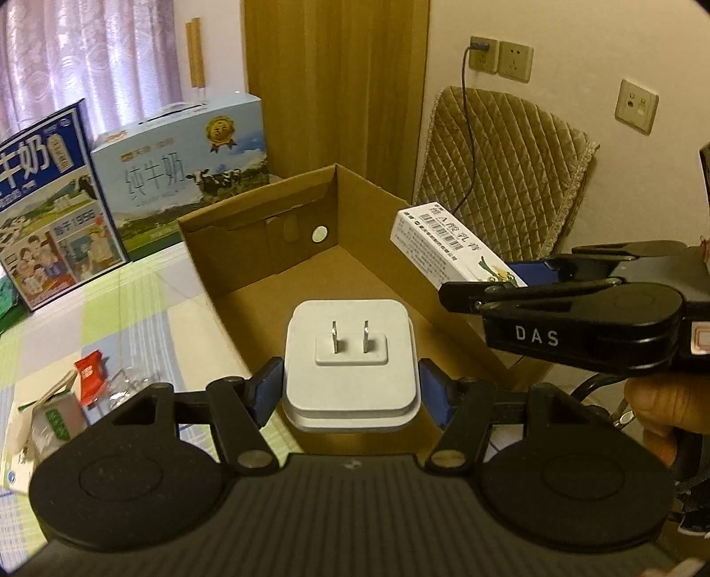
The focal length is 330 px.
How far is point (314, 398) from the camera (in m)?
0.126
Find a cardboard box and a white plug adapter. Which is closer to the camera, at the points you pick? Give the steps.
Cardboard box: pixel (163, 167), depth ≈ 41.1 cm
White plug adapter: pixel (351, 373), depth ≈ 13.2 cm
Comparison: 13.2 < 41.1
Closer to the camera: white plug adapter
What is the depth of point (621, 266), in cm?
12.8
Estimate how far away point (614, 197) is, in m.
0.518
